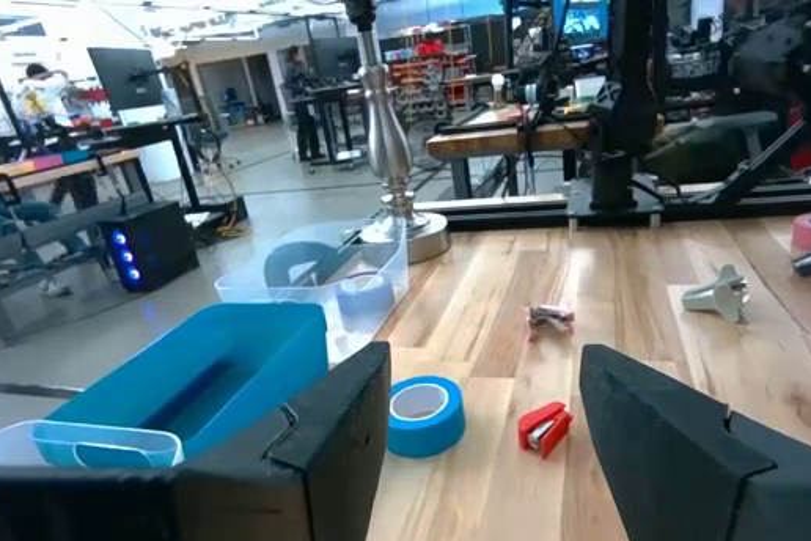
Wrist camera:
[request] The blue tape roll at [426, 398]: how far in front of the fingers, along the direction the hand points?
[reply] 23.2 centimetres
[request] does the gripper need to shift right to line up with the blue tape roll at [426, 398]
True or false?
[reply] false
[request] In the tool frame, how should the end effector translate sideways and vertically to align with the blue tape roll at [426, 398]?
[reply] 2.3 centimetres to the left; 15.1 centimetres down
